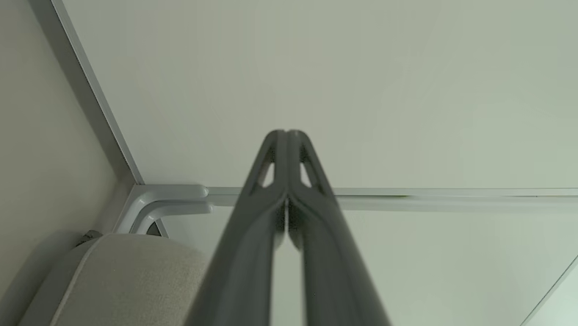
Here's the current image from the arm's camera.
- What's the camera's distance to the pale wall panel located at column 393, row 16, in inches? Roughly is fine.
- The depth is 22 in.
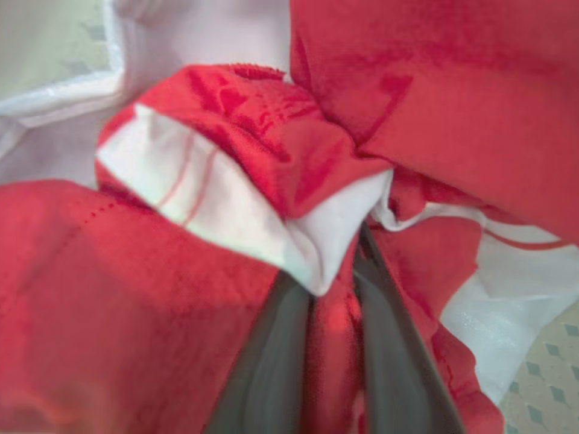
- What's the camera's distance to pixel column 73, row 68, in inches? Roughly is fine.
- The depth is 4 in.
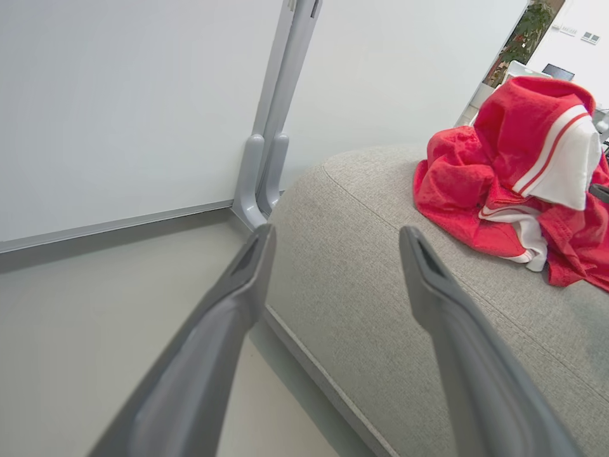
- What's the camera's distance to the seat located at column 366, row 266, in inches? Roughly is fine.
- The depth is 13 in.
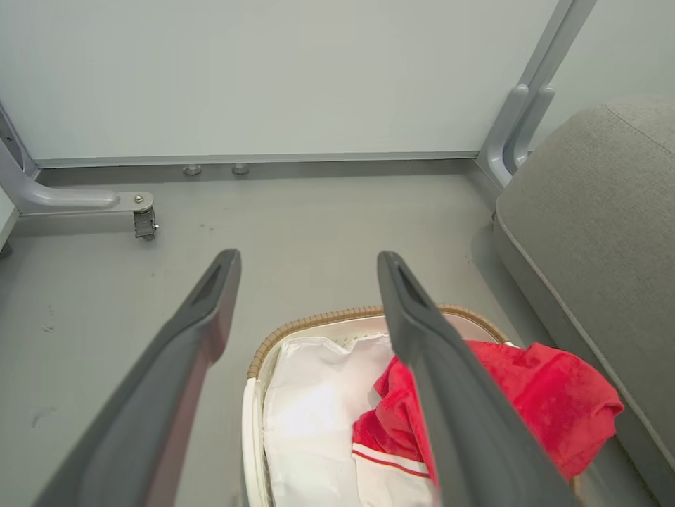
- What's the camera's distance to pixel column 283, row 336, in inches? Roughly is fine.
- The depth is 14 in.
